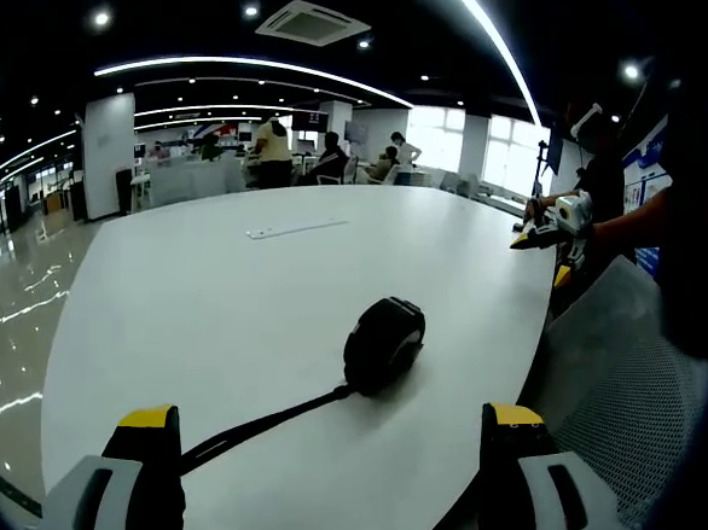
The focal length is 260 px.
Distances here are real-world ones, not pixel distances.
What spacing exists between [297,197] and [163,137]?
260.96 inches

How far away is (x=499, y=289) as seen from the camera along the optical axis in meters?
0.46

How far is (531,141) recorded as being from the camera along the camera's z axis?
412.1 cm

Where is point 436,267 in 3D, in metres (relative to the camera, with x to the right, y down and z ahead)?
(0.172, 0.004, 0.515)

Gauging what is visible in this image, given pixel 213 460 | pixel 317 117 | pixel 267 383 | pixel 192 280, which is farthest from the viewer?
pixel 317 117

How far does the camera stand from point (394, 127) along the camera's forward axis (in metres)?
6.46

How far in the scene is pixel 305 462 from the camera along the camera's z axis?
0.520 feet

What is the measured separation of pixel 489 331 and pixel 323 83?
21.116 feet

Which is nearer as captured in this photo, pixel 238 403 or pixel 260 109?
pixel 238 403

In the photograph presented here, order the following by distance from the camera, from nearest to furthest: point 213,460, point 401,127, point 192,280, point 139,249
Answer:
point 213,460 < point 192,280 < point 139,249 < point 401,127

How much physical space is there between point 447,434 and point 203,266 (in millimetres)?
459

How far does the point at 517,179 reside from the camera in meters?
4.57

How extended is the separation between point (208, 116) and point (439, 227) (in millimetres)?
7371

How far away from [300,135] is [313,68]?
2115mm

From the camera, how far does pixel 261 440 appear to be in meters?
0.17

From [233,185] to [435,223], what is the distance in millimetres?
944

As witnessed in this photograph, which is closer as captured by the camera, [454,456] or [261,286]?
[454,456]

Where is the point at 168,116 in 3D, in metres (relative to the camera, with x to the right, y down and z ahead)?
(-4.857, -4.106, 4.672)

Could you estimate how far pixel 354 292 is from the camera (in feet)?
1.29

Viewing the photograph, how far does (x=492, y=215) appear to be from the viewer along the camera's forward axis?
3.882ft

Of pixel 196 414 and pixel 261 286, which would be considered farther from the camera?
pixel 261 286

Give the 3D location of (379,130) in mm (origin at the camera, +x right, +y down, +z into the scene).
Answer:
(782, -3925, 6771)

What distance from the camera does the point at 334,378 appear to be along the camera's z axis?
0.24 metres
